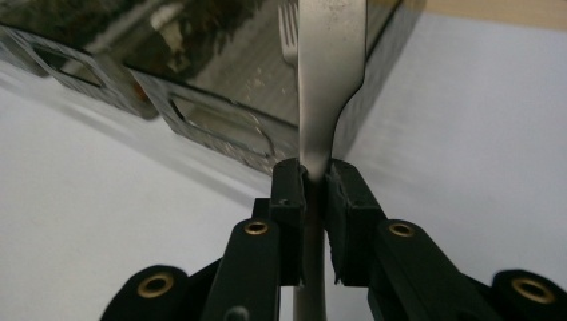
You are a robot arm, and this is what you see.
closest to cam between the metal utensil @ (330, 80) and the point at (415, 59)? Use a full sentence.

From the camera's viewpoint, the closer of the metal utensil @ (330, 80) and the point at (415, 59) is the metal utensil @ (330, 80).

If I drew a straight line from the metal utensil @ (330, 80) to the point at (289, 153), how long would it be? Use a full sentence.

From the metal utensil @ (330, 80) to the point at (289, 153) it is 3.3 inches.

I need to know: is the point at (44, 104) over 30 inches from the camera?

No

